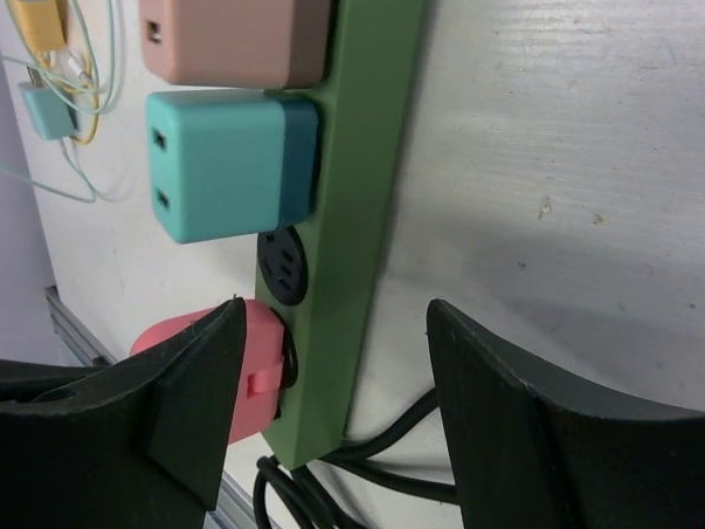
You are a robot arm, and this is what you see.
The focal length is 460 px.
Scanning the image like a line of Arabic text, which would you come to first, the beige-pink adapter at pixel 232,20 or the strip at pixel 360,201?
the strip

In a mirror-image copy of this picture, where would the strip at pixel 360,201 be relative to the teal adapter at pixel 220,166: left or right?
left

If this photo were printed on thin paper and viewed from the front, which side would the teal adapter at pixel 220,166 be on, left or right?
left

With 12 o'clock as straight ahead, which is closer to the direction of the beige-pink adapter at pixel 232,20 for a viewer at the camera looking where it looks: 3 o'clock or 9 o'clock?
9 o'clock

